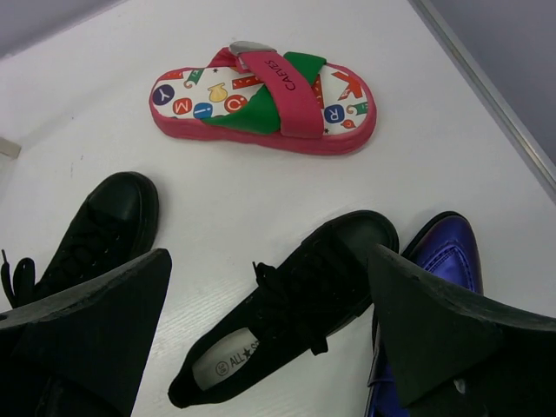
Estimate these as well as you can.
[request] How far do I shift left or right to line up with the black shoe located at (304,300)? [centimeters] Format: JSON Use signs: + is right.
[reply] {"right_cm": 2.7}
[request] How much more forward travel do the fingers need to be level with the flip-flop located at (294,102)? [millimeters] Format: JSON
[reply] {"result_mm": 205}
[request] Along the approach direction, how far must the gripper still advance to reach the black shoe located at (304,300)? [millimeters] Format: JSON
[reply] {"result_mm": 49}
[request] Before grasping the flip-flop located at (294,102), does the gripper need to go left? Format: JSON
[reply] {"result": false}
